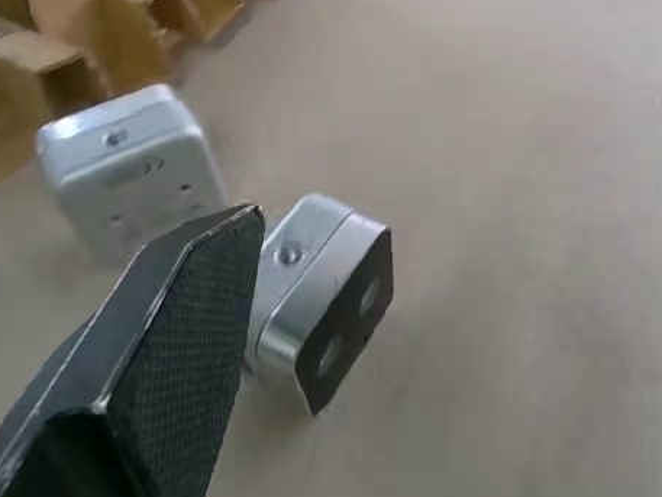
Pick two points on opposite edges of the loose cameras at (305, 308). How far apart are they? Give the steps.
Actual span ≈ 4.3 cm
Edges: (263, 380), (361, 214)
Apparent span = √((361 − 263)² + (380 − 214)²) = 193 px
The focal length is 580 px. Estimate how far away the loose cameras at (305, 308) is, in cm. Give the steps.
Distance = focal length × actual span ÷ apparent span = 580 × 4.3 ÷ 193 = 12.9 cm
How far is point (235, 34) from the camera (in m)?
0.24
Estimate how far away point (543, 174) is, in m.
0.19
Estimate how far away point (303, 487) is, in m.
0.13
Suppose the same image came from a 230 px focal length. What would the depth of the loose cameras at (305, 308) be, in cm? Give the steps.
Distance = focal length × actual span ÷ apparent span = 230 × 4.3 ÷ 193 = 5.1 cm
